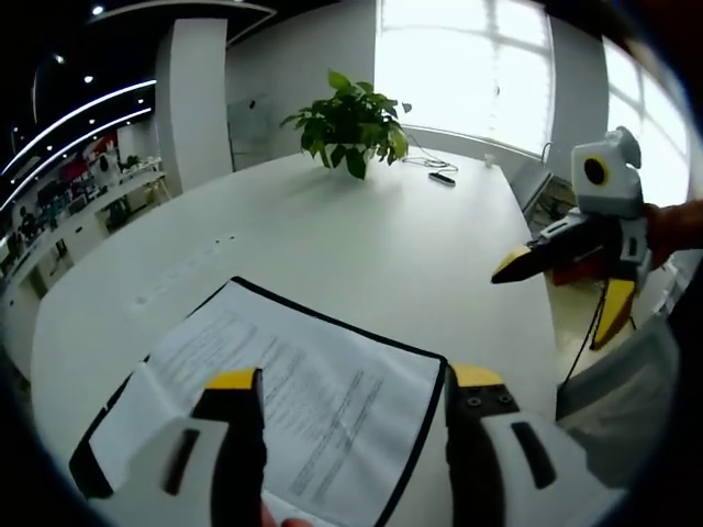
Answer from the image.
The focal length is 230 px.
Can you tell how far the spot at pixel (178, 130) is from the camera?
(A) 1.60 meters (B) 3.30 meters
(A)
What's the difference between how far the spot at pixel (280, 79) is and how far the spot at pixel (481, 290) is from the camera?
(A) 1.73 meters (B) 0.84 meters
(A)
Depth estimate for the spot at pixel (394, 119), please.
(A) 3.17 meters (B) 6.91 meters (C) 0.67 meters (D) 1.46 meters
(C)
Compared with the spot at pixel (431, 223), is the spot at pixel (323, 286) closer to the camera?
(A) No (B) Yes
(B)
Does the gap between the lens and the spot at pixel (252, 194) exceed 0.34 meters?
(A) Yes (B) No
(A)
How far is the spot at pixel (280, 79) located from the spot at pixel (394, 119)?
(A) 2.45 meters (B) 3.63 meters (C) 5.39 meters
(A)
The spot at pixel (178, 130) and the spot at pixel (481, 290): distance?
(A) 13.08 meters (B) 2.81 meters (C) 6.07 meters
(B)
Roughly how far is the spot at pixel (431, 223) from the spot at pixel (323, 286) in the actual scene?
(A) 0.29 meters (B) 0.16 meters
(A)
